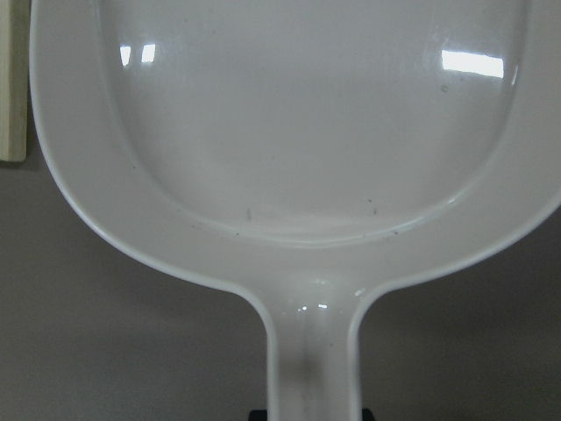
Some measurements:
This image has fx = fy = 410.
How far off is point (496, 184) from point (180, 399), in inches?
9.5 in

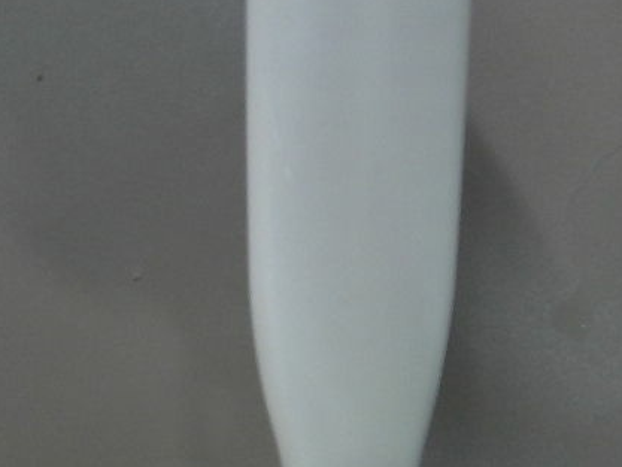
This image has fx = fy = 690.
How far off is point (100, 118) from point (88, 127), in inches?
0.3 in

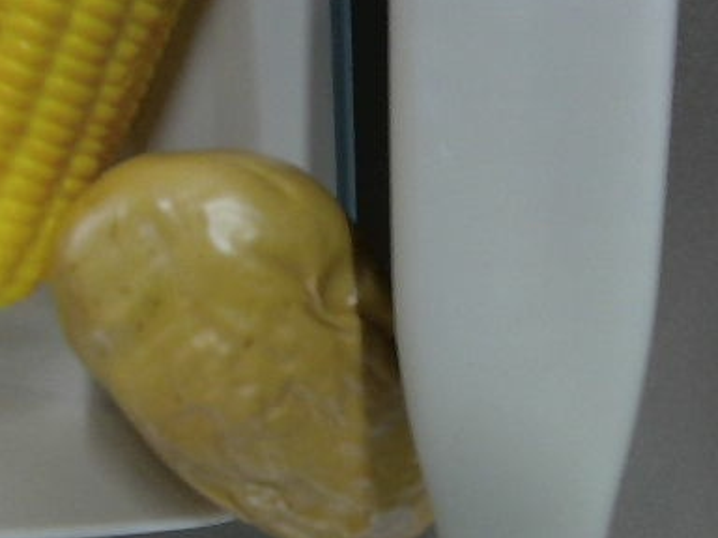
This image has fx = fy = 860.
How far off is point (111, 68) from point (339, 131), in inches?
2.0 in

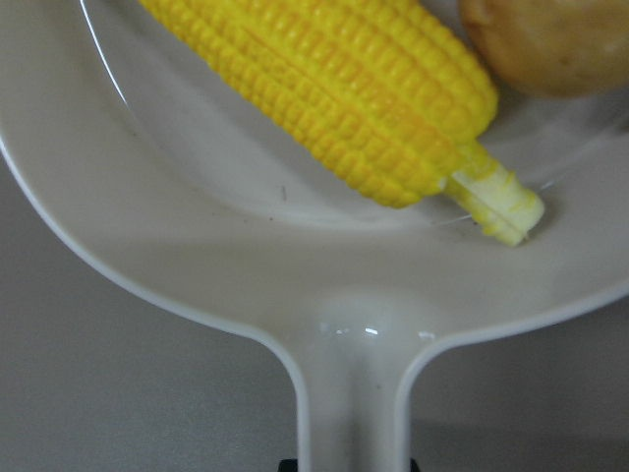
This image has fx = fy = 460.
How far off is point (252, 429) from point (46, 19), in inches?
7.7 in

